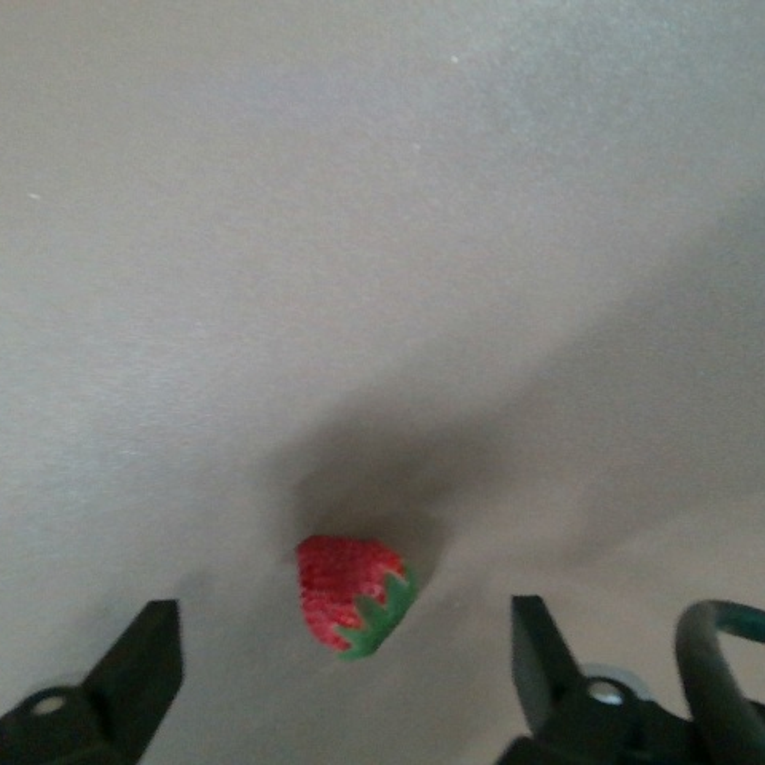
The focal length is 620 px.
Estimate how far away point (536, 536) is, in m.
0.18
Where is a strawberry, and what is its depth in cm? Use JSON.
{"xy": [357, 588], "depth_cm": 16.8}
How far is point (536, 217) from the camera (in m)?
0.17
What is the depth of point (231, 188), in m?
0.17
